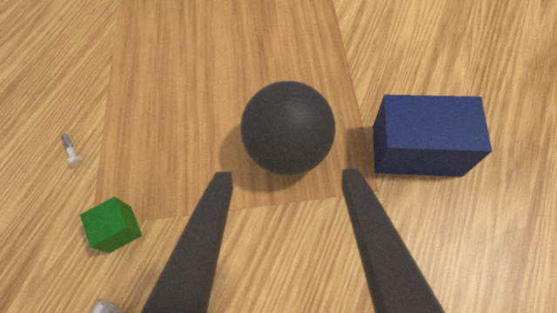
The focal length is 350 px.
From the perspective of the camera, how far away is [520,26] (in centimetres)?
31.6

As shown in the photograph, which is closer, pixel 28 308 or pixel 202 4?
pixel 28 308

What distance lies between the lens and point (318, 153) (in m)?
0.23

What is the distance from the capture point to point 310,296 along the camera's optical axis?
0.23 m

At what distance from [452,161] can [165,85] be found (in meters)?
0.24

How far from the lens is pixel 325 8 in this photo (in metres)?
0.34

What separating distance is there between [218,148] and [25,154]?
167mm

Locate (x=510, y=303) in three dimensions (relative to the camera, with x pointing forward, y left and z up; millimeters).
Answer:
(224, -150, -95)

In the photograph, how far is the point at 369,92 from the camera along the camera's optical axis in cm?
29.8

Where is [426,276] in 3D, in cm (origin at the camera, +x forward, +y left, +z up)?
(23.5, -10.0, -8.1)

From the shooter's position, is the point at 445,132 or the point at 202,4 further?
the point at 202,4

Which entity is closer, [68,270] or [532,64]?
[68,270]

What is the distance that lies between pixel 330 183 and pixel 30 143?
0.851ft

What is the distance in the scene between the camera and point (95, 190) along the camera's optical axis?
27.7cm

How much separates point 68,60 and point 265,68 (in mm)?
194

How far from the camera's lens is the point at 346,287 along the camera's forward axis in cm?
23.5

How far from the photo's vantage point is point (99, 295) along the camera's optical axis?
24.4 cm
